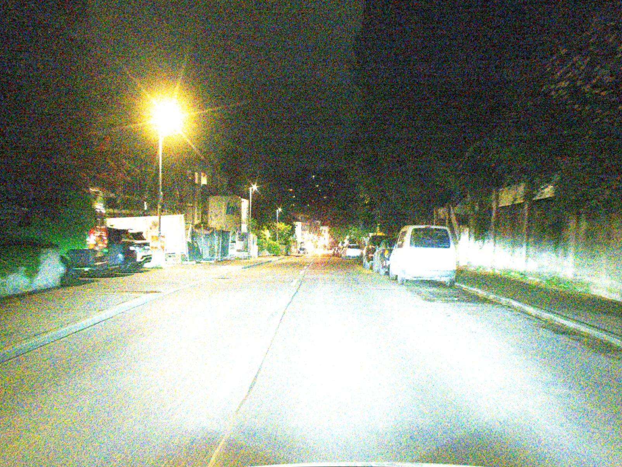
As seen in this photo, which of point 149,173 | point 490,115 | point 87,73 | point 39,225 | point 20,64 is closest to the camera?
point 20,64

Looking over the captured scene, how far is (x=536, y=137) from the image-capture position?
1697 centimetres

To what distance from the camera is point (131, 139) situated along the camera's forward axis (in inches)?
1585

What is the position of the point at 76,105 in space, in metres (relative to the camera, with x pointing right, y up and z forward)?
(-4.90, 2.56, 13.39)

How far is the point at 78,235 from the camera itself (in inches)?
696

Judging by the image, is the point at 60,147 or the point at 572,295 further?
the point at 60,147

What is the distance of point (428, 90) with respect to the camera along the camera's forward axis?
2213cm

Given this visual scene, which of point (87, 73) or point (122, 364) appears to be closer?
point (122, 364)

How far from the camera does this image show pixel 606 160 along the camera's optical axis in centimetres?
1382

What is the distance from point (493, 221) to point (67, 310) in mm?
17044

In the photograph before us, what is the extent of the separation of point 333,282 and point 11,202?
889 centimetres

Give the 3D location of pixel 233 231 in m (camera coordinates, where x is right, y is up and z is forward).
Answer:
(-6.11, 0.13, 49.88)

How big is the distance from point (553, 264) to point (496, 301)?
389cm

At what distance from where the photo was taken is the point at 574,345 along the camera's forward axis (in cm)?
847

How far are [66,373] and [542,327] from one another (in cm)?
715

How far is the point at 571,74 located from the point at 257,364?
11180mm

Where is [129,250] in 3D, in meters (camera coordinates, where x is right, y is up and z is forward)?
(-6.18, -0.56, 21.74)

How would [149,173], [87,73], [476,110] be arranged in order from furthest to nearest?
1. [149,173]
2. [476,110]
3. [87,73]

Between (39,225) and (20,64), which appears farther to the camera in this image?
(39,225)

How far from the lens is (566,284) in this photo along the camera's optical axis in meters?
16.2

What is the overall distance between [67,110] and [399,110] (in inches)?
601

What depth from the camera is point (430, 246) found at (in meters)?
18.8

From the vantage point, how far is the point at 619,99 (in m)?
14.1
